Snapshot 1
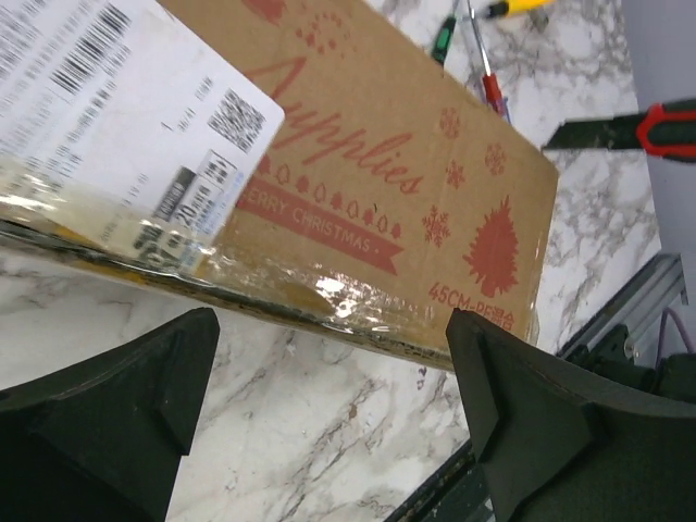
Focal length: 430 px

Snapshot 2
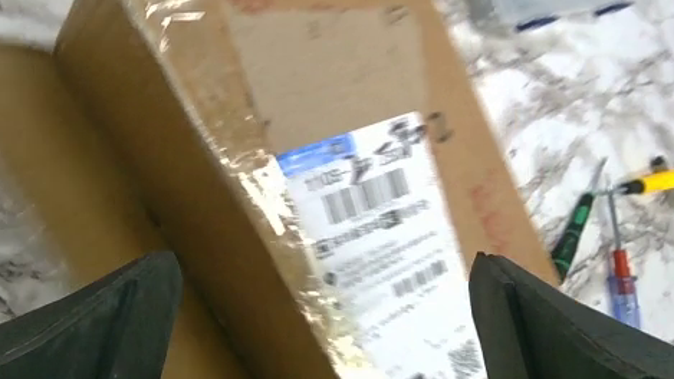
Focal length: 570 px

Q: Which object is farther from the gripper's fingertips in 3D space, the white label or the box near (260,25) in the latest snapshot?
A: box
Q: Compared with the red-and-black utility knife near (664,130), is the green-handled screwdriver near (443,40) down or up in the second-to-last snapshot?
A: up
